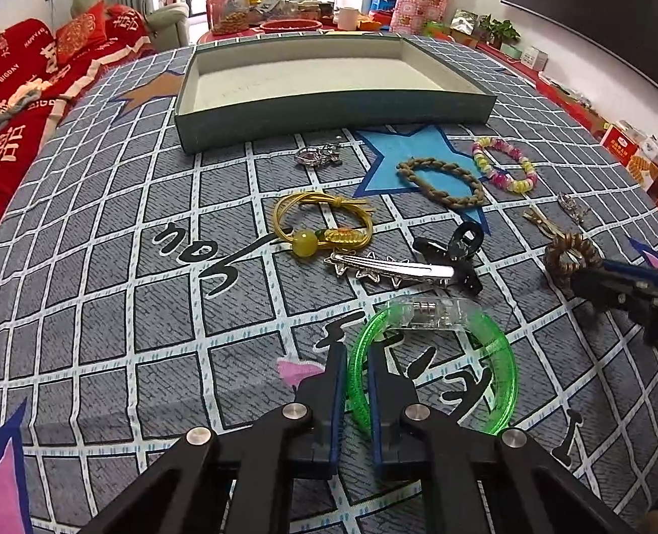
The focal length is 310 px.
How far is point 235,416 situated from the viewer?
0.368ft

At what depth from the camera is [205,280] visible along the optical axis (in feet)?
0.489

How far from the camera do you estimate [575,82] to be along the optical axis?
127.1 centimetres

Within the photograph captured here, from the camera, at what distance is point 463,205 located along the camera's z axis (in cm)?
18.4

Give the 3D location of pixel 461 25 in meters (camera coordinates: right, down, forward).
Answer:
(1.067, -2.092, 1.882)

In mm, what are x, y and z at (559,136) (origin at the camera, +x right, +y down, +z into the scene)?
(289, -171, 290)

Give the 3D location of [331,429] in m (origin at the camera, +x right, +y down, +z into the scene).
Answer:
(0.000, 0.042, 0.072)

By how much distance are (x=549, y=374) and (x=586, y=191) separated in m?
0.219

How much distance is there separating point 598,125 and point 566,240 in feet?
5.542

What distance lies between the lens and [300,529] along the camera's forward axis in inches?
3.39

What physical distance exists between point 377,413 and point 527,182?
0.220 m

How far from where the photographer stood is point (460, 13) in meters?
1.850

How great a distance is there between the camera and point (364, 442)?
108mm

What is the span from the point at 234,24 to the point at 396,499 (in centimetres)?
138.1

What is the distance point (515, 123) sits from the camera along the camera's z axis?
0.284 meters

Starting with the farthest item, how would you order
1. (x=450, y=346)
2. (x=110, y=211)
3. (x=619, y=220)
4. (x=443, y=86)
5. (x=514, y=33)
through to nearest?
(x=514, y=33) → (x=443, y=86) → (x=619, y=220) → (x=110, y=211) → (x=450, y=346)

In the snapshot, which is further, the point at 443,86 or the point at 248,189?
the point at 443,86

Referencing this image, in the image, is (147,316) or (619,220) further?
(619,220)

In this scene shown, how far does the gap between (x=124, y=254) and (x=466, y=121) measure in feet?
1.012

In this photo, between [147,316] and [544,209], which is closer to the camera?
[147,316]

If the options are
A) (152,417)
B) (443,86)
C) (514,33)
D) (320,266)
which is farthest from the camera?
(514,33)

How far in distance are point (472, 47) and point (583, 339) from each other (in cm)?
245.6

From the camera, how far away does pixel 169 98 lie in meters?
0.284
